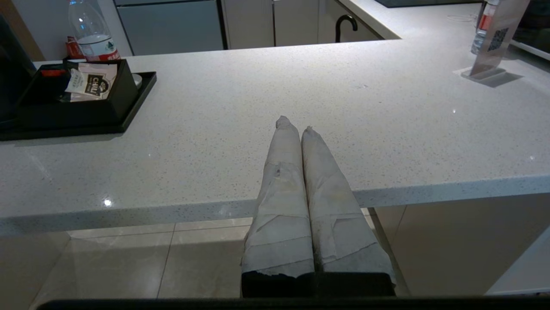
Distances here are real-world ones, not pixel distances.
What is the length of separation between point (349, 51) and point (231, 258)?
1.018 meters

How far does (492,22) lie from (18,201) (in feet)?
2.839

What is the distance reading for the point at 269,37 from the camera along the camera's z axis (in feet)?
6.740

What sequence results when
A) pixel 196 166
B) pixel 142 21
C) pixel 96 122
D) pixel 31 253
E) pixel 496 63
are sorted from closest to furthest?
1. pixel 196 166
2. pixel 96 122
3. pixel 496 63
4. pixel 31 253
5. pixel 142 21

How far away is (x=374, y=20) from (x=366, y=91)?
0.606m

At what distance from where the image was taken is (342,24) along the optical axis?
117.3cm

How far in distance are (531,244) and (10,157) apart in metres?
0.975

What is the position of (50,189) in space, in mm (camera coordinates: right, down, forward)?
(-317, 46, 383)

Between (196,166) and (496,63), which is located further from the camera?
(496,63)

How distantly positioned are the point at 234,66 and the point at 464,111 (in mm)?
518

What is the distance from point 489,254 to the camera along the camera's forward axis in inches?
26.85

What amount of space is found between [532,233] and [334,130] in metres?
0.478

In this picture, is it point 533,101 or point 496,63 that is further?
point 496,63

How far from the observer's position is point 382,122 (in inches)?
19.17

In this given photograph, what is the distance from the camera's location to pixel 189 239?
1371mm

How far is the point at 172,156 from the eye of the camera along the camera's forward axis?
1.433 ft

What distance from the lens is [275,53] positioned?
30.26 inches

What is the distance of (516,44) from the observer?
622mm

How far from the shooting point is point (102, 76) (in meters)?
0.498

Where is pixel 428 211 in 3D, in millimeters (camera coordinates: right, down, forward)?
(503, 183, 916)

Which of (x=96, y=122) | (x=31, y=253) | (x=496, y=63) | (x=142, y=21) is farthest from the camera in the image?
(x=142, y=21)

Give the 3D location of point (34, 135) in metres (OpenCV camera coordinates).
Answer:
(-0.428, -0.036, 0.481)

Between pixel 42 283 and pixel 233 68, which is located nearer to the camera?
pixel 233 68
